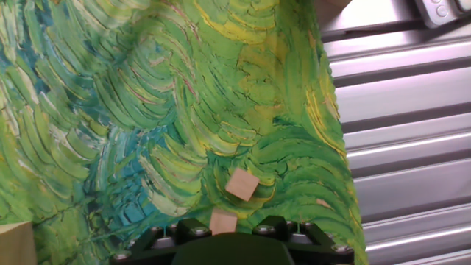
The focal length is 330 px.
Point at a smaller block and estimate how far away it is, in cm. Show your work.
Pixel: (223, 223)
Endpoints: (210, 221), (235, 225)
Apparent span = sqrt((235 - 210)^2 + (225 - 221)^2) = 25 px
Actual span: about 1.9 cm
Depth = focal length * actual span / apparent span = 330 * 1.9 / 25 = 25.1 cm
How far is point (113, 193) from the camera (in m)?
0.270
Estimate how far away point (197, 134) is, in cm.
27.6
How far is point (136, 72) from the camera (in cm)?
27.6
